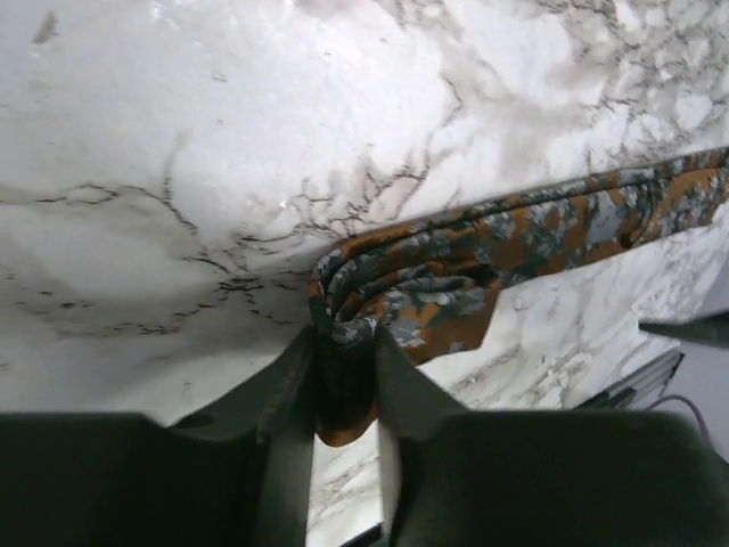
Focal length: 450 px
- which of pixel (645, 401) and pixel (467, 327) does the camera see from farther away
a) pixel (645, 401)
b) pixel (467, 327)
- a
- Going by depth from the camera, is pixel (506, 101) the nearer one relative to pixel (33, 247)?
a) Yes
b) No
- b
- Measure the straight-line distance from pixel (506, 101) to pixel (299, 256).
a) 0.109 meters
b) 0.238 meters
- a
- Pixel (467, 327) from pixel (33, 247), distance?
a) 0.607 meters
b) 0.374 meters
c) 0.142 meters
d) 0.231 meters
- c
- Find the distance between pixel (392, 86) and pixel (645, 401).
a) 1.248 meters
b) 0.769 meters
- b
